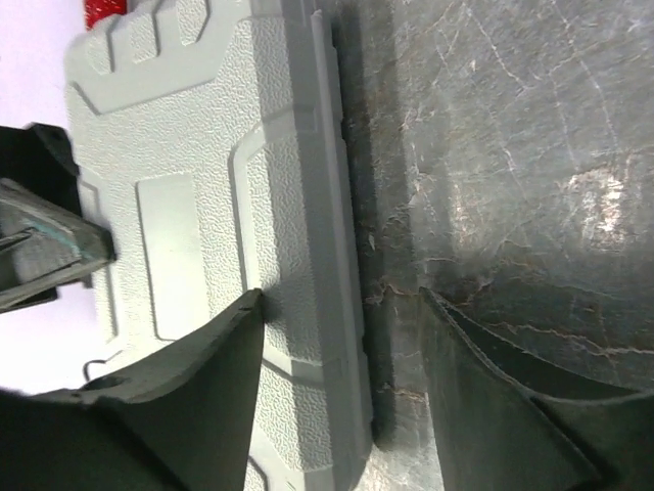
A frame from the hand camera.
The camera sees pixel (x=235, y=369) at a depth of 4.1in.
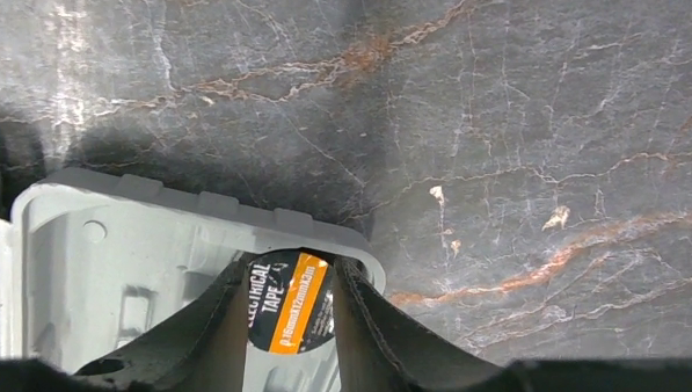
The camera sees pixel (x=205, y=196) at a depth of 6.4in.
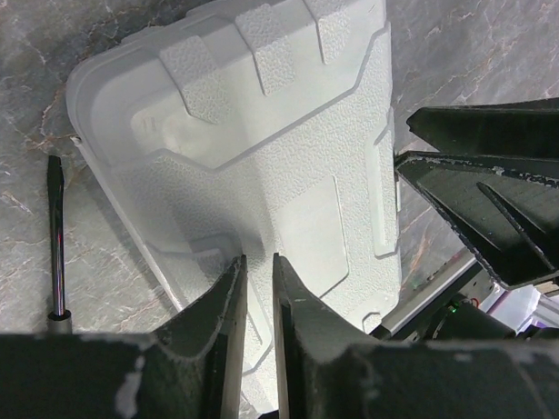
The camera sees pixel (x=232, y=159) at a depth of 5.0in.
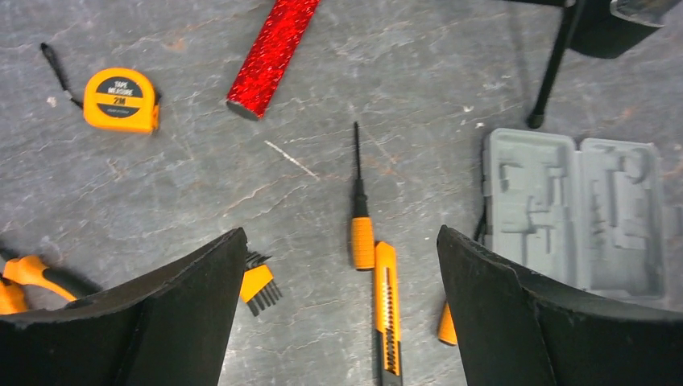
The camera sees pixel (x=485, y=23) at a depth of 17.3in.
